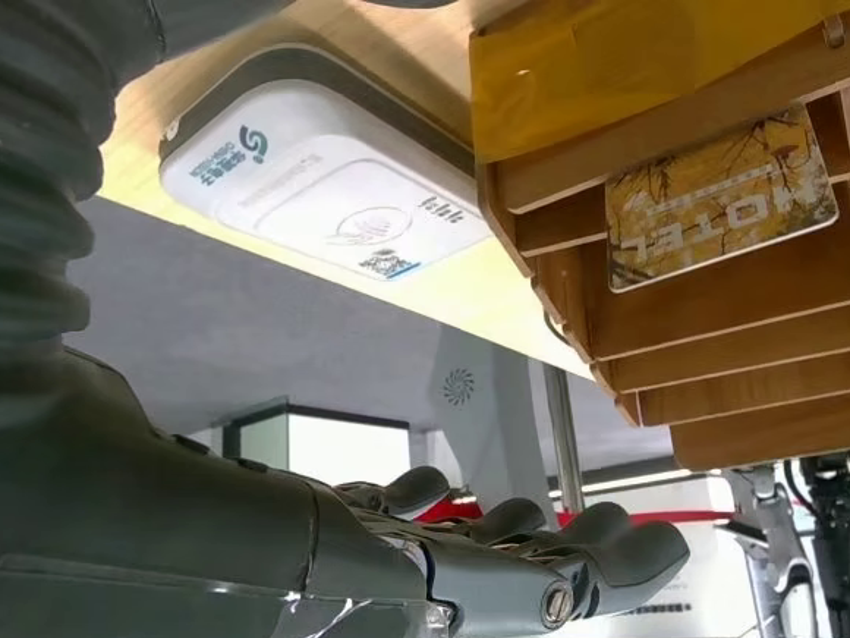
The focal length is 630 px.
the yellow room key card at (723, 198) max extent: 5.2 cm
